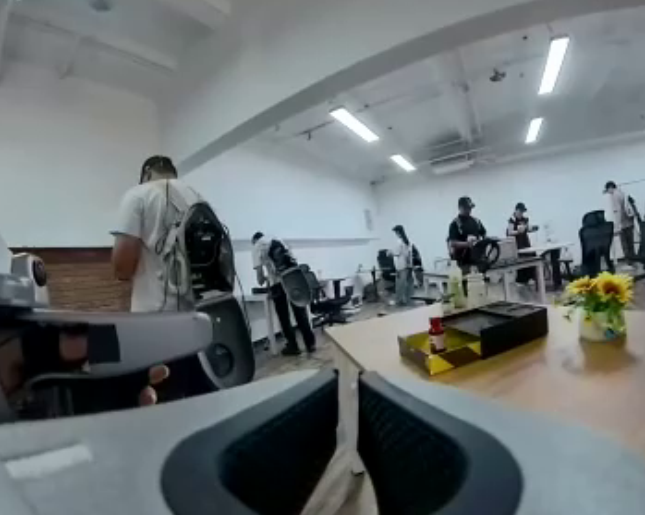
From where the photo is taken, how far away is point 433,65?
293.3cm

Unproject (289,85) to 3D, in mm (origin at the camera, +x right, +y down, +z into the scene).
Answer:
(-236, -1105, 1621)

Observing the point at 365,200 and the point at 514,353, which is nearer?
the point at 514,353

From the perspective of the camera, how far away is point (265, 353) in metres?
3.297

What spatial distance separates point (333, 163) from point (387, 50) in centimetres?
422.5

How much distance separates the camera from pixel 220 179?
3.376 metres

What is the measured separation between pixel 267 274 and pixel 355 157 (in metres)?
3.338

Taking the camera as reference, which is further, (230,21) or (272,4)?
(230,21)

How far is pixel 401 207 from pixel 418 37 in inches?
193.02

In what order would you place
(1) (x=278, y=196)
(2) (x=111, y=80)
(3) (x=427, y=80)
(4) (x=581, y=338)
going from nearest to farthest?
1. (4) (x=581, y=338)
2. (2) (x=111, y=80)
3. (3) (x=427, y=80)
4. (1) (x=278, y=196)

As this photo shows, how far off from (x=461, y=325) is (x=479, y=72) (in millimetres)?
4137

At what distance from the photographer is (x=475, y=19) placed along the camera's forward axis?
971 millimetres

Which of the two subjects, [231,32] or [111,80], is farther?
[111,80]

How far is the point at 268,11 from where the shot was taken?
1.708 metres

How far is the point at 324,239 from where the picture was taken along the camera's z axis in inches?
191.10

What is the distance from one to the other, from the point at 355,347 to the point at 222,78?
230.0 centimetres

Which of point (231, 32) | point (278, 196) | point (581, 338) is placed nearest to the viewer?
point (581, 338)

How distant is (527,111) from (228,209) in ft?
18.699

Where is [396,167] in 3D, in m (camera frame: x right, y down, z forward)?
(1.552, -1.925, 5.582)

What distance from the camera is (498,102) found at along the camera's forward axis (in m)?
3.883

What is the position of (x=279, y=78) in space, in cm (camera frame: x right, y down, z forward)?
(-30.9, -119.6, 166.7)

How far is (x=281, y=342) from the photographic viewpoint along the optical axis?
11.515 ft

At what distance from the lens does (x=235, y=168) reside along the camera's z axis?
357.5cm
